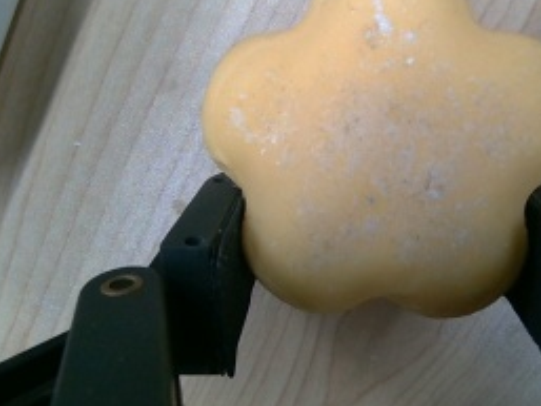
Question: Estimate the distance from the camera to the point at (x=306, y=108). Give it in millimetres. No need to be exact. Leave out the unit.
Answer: 65

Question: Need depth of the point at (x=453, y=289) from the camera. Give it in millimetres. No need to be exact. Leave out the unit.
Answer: 68

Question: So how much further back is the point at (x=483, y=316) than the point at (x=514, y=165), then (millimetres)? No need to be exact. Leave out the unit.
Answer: 43

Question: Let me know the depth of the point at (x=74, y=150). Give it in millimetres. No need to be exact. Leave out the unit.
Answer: 116

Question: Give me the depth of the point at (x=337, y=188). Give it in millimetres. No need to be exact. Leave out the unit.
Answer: 65

